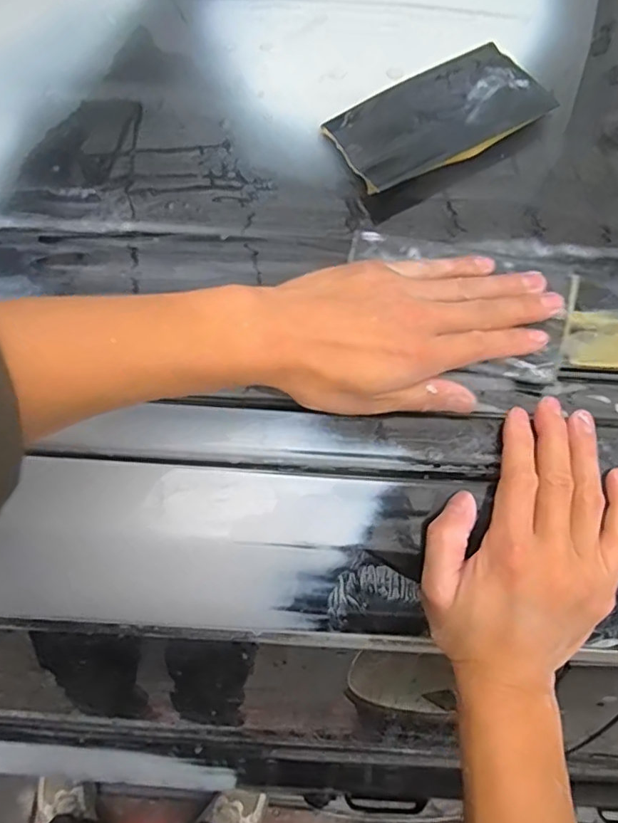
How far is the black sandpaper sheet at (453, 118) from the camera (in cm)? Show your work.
Edge pixels: (347, 165), (529, 74)
True size ≈ 13.5 cm
Apparent size = √((529 − 347)² + (165 − 74)²) = 203 px
Focal length ≈ 560 px
Distance = focal length × true size / apparent size = 560 × 13.5 / 203 = 37.2 cm
